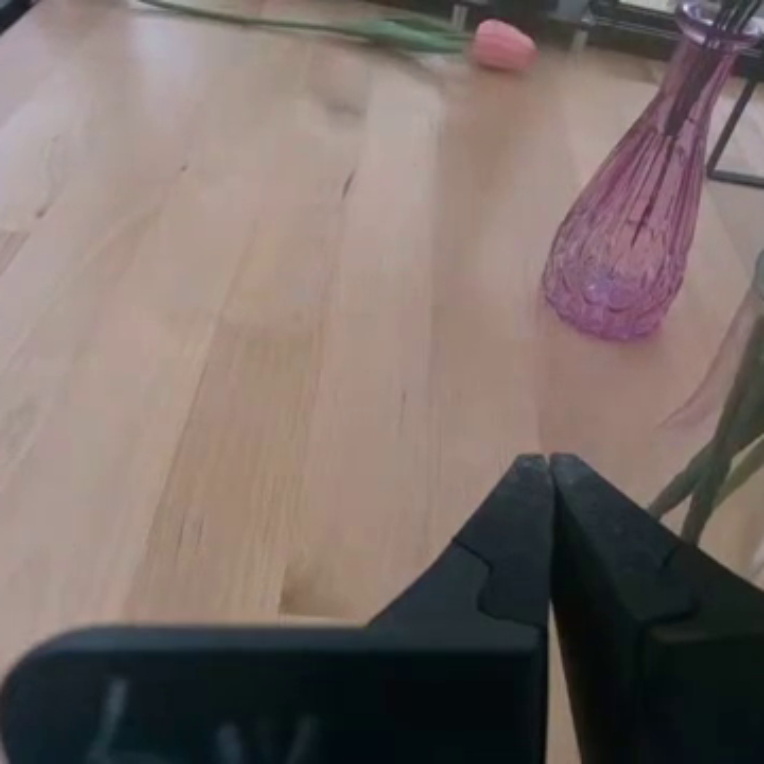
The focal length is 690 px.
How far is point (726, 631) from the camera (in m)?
0.06
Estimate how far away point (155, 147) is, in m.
0.38
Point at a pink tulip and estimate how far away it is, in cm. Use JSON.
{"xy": [504, 43], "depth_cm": 51.6}
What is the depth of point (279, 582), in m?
0.23
